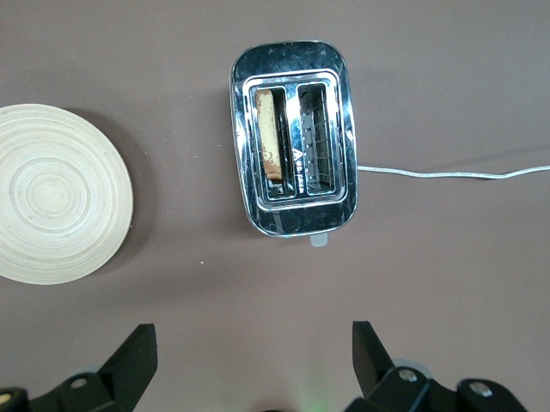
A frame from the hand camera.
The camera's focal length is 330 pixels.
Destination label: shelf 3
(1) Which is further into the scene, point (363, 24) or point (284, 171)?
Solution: point (363, 24)
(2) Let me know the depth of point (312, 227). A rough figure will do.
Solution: 439 mm
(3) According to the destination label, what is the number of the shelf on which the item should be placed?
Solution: The item should be placed on shelf 3.
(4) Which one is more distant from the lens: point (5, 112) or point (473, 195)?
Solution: point (473, 195)
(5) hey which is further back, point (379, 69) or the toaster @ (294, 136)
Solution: point (379, 69)
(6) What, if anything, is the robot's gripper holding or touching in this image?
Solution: The gripper does not appear to be holding or touching anything.
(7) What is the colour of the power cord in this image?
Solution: White.
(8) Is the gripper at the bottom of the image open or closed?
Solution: It is open.
